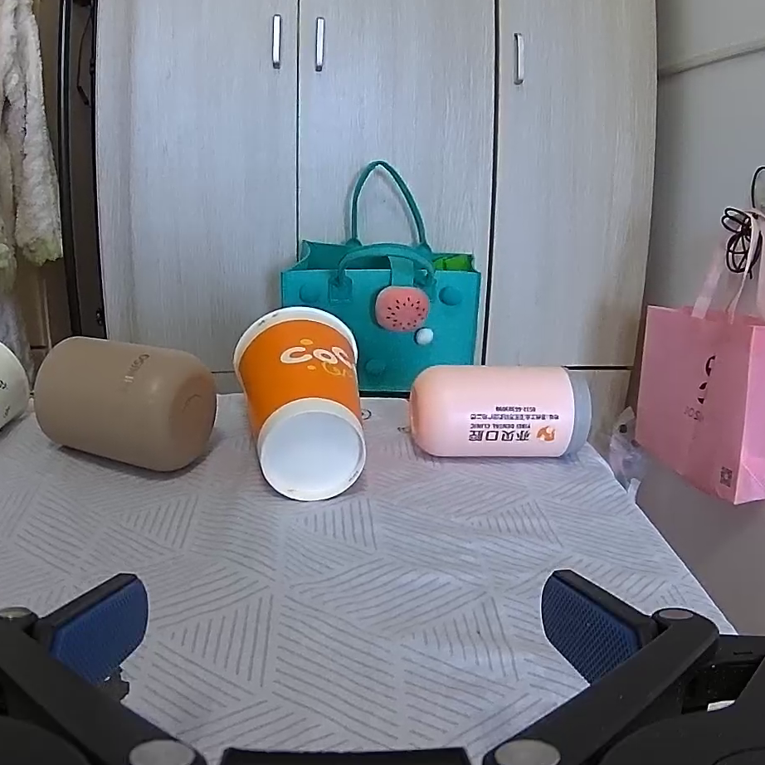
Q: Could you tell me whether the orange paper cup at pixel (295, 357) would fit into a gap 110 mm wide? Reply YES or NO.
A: YES.
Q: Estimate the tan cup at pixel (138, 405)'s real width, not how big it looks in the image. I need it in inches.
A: 2.8 in.
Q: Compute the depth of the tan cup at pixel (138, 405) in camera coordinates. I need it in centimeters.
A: 34.5 cm.
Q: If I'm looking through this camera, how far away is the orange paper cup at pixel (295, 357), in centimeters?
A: 37.7 cm.
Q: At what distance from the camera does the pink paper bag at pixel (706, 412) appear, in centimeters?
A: 83.0 cm.
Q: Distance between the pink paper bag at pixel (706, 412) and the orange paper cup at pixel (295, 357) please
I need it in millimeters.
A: 741 mm.
